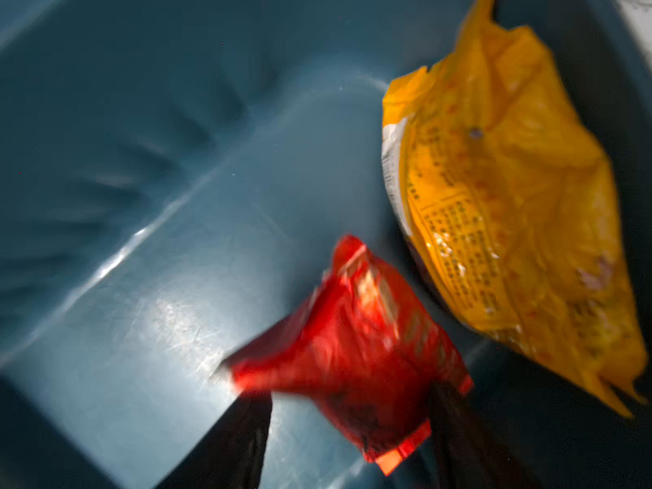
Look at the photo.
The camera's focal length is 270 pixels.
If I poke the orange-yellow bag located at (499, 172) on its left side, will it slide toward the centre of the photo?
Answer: no
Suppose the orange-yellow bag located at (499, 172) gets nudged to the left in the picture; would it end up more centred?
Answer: yes
